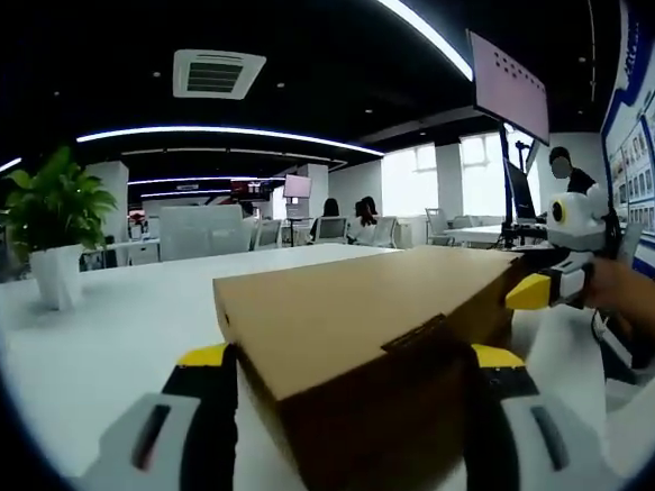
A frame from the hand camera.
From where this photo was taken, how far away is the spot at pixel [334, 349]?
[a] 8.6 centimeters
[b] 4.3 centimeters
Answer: a
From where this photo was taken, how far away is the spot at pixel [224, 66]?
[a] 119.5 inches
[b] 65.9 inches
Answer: b
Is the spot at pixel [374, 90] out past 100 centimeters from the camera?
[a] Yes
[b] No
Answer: a
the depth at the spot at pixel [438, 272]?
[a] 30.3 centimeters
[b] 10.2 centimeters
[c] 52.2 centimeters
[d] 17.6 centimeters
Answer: d
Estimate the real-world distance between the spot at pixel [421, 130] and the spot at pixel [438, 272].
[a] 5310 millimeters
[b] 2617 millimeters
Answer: a
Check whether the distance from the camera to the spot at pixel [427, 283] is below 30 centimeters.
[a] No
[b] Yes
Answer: b
